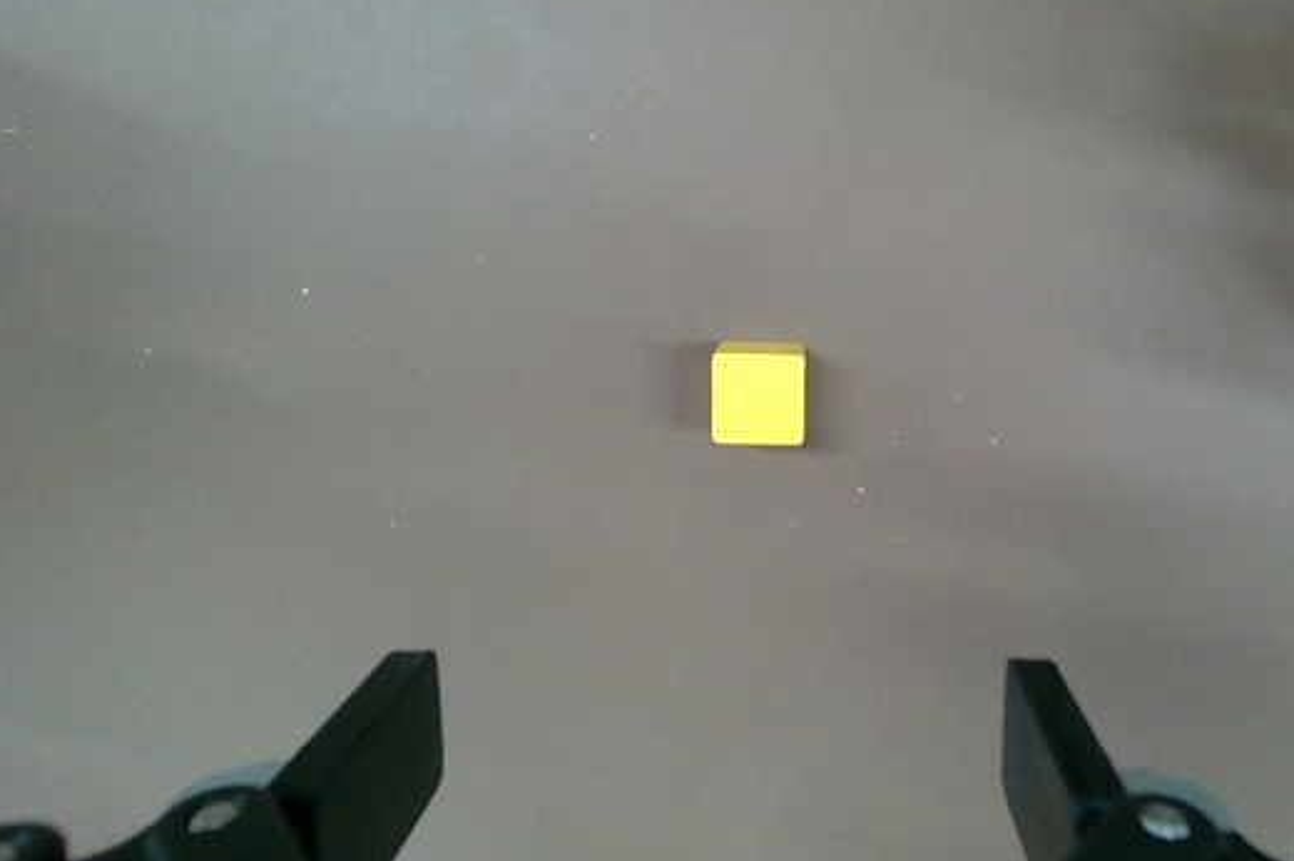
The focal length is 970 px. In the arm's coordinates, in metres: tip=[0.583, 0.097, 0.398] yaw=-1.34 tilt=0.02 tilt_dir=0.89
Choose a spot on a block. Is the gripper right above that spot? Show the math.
Block: at (757, 376)
Where the gripper would land: (778, 382)
Offset right in the image ≈ -0.011 m
Offset up in the image ≈ 0.004 m
Image right, in the arm's axes = (cos(yaw), sin(yaw)) = (cos(-1.34), sin(-1.34)) = (0.229, -0.973)
Image up, in the arm's axes = (-sin(yaw), cos(yaw)) = (0.973, 0.229)
Move = offset right · image right + offset up · image up = -0.011 · (0.229, -0.973) + 0.004 · (0.973, 0.229) = (0.001, 0.012) m
New position = tip + move = (0.583, 0.097) + (0.001, 0.012) = (0.584, 0.109) m
Distance to move = √(0.001² + 0.012²) = 0.012 m
Lined up (within 0.02 m)? 0.012 < 0.02, so yes
